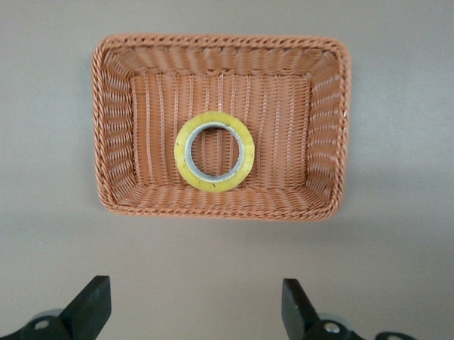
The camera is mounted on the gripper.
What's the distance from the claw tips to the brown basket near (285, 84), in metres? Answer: 0.369 metres
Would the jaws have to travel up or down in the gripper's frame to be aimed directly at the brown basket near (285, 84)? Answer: up
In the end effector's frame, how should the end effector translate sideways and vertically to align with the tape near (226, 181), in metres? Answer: right by 0.026 metres, up by 0.045 metres
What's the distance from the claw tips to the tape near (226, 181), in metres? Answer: 0.257 metres
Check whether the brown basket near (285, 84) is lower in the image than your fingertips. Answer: no
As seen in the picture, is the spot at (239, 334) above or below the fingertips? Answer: below
